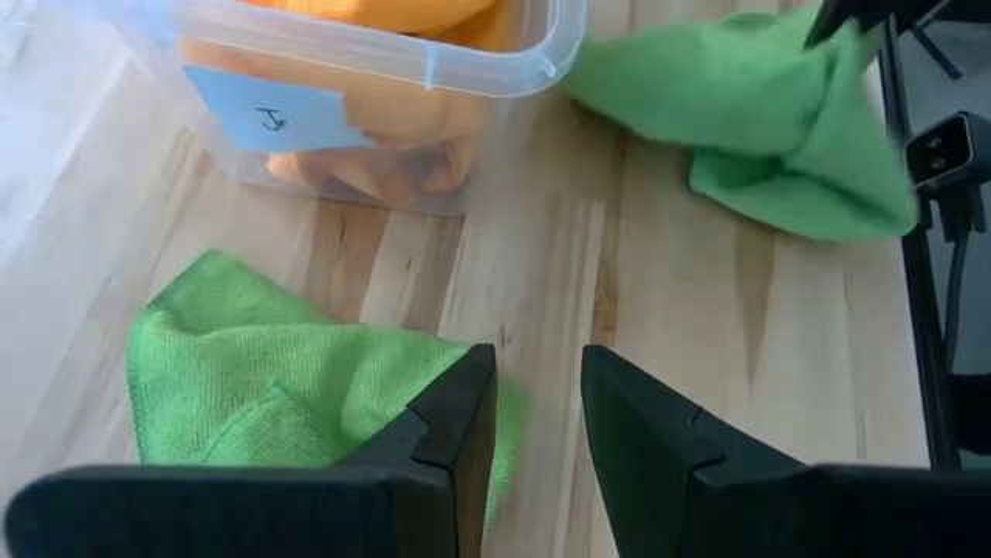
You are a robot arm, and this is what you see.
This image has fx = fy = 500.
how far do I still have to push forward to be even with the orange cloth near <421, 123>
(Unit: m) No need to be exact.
Approx. 0.14 meters
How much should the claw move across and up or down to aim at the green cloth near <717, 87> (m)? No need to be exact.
0.13 meters right, 0.06 meters up
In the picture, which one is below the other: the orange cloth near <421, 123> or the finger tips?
The finger tips
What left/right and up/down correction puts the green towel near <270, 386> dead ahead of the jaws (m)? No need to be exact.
0.11 meters left, 0.06 meters down
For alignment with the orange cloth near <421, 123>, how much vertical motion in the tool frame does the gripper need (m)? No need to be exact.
0.05 meters up
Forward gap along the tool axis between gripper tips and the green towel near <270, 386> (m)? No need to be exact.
Approx. 0.10 meters
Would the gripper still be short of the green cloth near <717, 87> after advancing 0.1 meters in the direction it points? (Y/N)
Y
